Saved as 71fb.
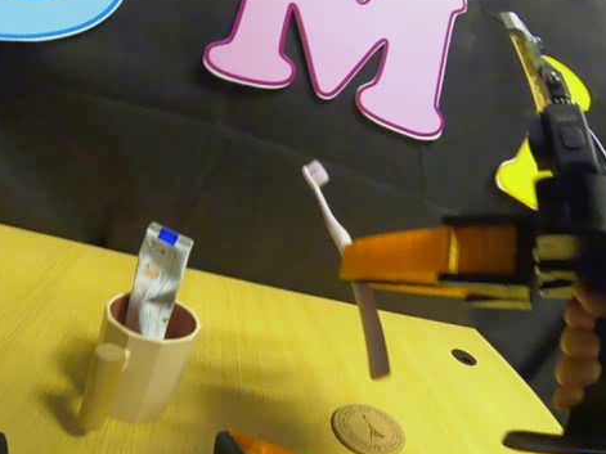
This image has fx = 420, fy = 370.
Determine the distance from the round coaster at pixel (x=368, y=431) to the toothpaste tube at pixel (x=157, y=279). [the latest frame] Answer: It's about 29.7 centimetres.
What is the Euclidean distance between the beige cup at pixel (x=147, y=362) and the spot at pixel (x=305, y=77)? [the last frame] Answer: My estimate is 42.8 centimetres.
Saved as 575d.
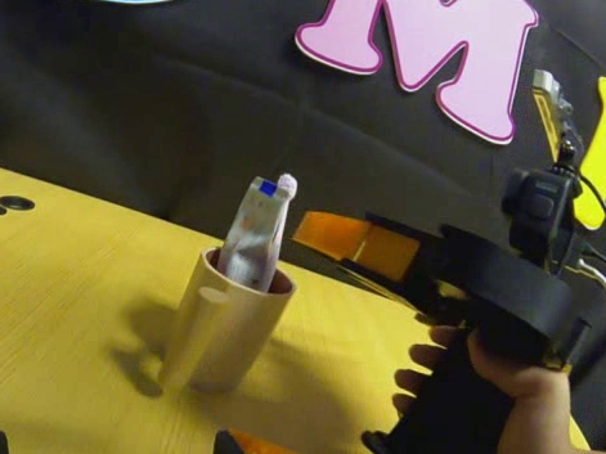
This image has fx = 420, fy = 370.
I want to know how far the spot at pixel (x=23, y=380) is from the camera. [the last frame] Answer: That's 19.3 centimetres.
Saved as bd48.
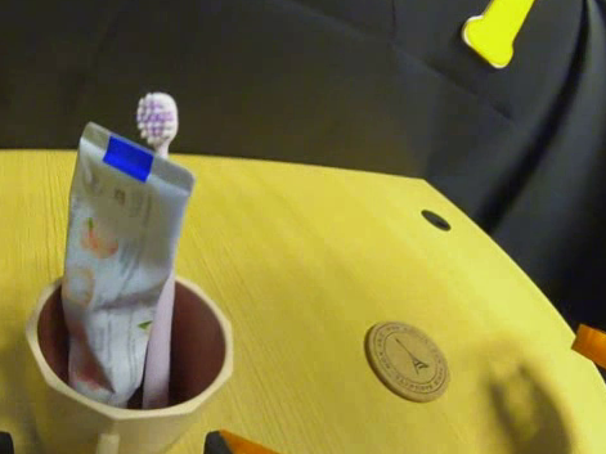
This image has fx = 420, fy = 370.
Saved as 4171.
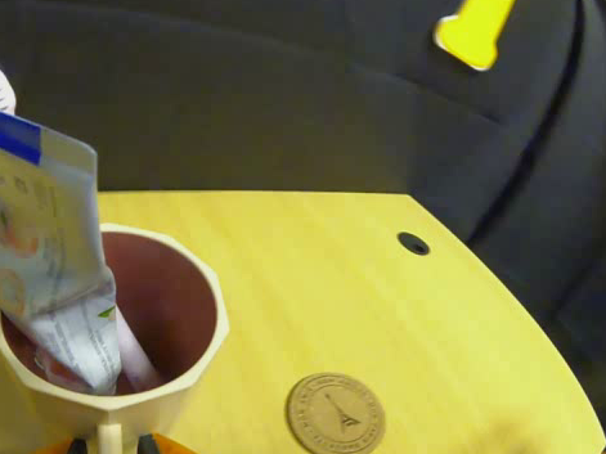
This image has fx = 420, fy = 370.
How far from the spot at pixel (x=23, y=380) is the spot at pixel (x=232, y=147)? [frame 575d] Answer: I'd say 43.8 centimetres.
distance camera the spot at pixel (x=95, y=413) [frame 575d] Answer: Roughly 20.2 centimetres.
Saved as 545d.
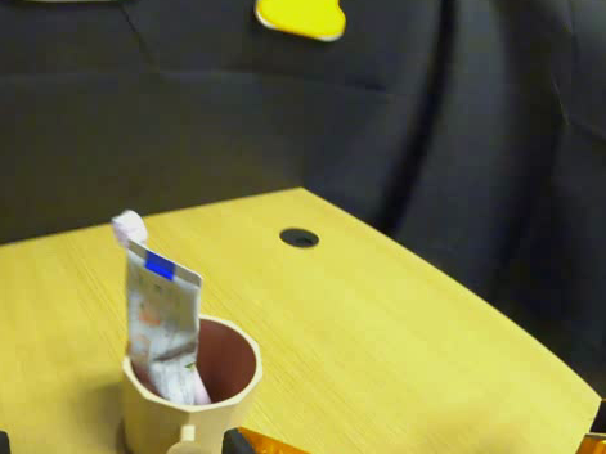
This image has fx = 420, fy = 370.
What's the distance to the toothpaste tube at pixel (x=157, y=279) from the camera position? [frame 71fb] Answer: The depth is 28.8 centimetres.
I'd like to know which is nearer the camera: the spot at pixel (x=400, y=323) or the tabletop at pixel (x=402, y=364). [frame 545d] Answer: The tabletop at pixel (x=402, y=364).
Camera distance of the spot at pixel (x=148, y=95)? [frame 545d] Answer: It's 38.9 centimetres away.
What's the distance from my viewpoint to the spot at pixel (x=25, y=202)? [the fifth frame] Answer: Close to 35.7 centimetres.
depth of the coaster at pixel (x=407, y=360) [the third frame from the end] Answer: I'd say 34.5 centimetres.
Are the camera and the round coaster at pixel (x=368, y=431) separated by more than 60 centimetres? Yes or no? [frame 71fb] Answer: No.
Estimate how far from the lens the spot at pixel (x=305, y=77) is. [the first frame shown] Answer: It's roughly 51.0 centimetres from the lens.
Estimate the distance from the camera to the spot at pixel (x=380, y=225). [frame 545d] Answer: Depth: 85.2 centimetres.
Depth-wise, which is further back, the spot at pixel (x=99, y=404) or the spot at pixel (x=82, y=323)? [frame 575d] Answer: I'd go with the spot at pixel (x=82, y=323).
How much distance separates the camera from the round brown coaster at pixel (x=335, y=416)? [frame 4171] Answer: The camera is 30.2 centimetres from the round brown coaster at pixel (x=335, y=416).
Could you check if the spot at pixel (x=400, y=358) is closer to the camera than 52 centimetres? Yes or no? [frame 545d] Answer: Yes.
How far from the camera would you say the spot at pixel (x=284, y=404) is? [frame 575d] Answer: 30.7 centimetres, roughly.
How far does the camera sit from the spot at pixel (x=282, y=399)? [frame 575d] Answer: Its depth is about 31.3 centimetres.
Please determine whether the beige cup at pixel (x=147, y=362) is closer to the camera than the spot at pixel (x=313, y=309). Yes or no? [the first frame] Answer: Yes.
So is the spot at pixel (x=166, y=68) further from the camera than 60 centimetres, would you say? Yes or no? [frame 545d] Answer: No.
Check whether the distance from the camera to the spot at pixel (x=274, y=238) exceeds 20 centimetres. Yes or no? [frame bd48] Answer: Yes.
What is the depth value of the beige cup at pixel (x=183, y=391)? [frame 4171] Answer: It's 11.3 centimetres away.
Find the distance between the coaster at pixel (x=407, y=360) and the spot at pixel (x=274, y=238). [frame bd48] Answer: ~18.8 centimetres
